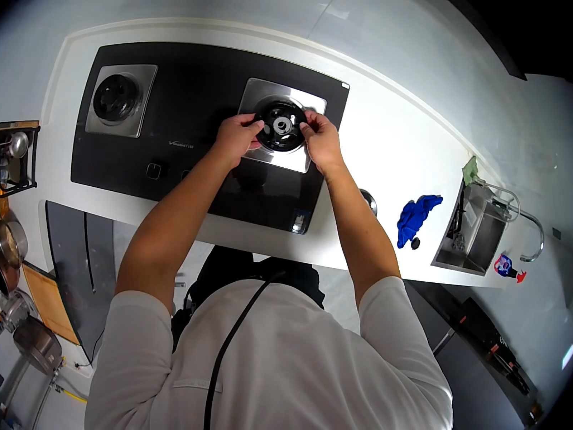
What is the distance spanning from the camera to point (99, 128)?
393mm

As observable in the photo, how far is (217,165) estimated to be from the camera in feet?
1.216

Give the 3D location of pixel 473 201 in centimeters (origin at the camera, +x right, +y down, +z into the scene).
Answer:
(107.0, -9.1, 91.2)

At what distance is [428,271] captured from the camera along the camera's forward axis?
2.570 feet

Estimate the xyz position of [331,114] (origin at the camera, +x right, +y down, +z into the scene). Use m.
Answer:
(0.118, -0.256, 0.510)

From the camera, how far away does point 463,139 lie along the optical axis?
603 millimetres

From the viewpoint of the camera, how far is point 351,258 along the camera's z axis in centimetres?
40.1

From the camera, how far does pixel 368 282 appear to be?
360 mm

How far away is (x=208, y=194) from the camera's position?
0.363 m

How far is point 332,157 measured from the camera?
42.8 cm

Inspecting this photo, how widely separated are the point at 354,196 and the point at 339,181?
0.041 m

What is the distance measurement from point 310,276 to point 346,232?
1.255 ft

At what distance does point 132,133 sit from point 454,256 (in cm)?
160.9

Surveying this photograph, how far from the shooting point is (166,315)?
0.226 meters

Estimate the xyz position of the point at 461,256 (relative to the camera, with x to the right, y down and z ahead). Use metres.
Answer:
(1.127, 0.243, 1.052)
